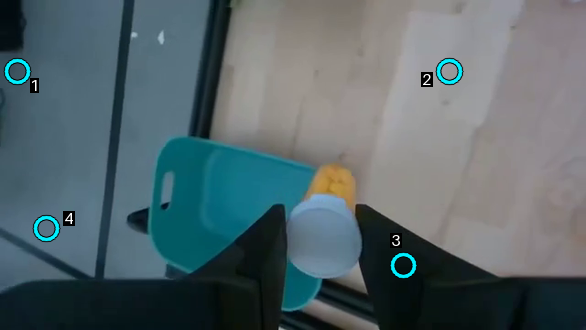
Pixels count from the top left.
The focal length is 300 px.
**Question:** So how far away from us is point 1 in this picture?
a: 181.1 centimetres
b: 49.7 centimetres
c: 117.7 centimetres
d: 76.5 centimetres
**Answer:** a

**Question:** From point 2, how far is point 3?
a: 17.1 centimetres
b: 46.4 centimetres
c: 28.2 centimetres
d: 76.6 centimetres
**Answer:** c

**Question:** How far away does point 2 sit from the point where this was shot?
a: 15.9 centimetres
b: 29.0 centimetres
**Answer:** b

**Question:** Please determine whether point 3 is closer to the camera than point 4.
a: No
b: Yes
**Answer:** b

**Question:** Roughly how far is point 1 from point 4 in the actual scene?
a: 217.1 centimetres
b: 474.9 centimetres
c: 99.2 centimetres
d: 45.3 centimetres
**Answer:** c

